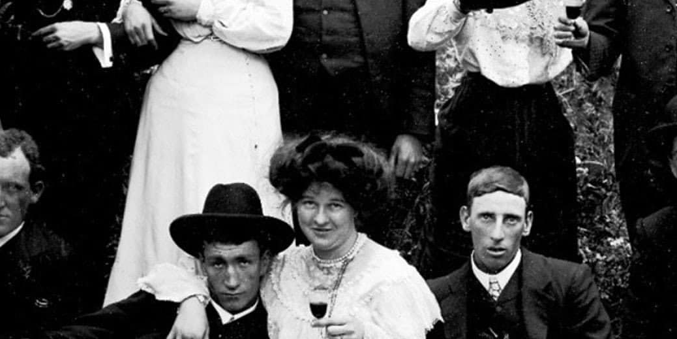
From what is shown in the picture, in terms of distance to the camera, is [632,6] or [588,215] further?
[588,215]

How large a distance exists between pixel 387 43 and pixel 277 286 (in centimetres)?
106

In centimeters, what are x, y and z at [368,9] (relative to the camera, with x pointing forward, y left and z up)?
(530, -11, 60)

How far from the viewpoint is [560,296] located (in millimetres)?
4875

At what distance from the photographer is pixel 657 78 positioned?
535 cm

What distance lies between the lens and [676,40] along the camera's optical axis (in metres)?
5.33

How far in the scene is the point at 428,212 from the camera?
5.63m

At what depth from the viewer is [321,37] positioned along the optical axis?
530 cm

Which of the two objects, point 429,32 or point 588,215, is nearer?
point 429,32

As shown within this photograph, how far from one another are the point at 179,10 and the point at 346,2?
0.63 meters

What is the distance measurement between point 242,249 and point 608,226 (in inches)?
96.8

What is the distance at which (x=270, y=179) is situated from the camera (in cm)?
490

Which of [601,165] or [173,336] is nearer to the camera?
[173,336]

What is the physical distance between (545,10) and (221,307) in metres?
1.67

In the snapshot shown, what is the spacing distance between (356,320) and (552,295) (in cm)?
80

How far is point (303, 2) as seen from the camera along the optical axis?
5.34m

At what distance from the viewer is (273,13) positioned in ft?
17.3

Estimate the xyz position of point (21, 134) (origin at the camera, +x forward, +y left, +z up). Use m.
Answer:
(4.98, 1.11, 0.12)

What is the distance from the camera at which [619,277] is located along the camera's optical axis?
645 cm

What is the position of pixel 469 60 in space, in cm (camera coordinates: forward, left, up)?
(534, -49, 41)

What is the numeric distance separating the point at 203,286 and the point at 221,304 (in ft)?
0.29
